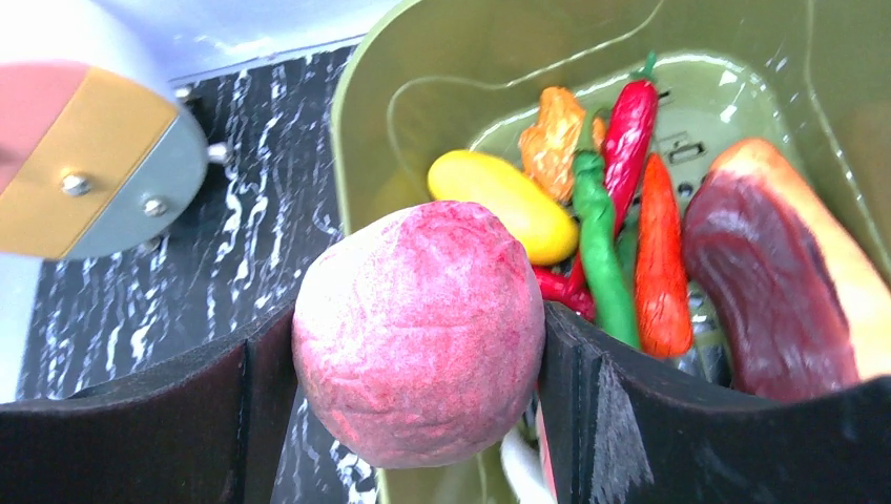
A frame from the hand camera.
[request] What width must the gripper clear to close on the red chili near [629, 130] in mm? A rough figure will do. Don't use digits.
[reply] Twenty-nine millimetres.
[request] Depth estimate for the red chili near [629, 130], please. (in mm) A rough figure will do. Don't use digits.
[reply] Three hundred eleven millimetres.
